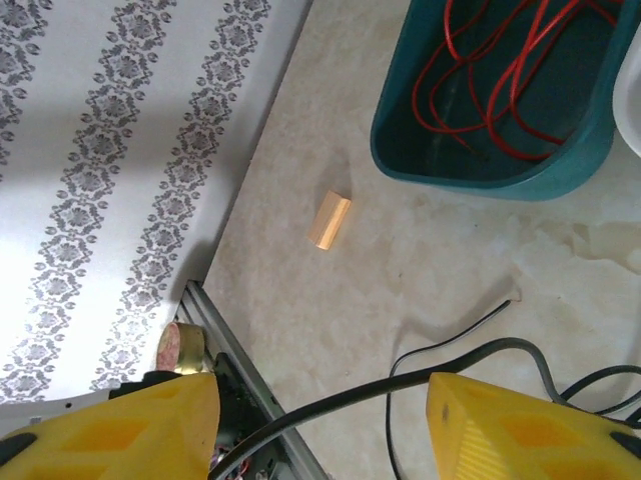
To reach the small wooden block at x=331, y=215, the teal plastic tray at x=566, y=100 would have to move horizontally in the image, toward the left.
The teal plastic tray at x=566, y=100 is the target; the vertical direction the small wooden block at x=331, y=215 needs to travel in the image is up.
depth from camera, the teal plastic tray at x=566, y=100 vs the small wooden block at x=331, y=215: closer
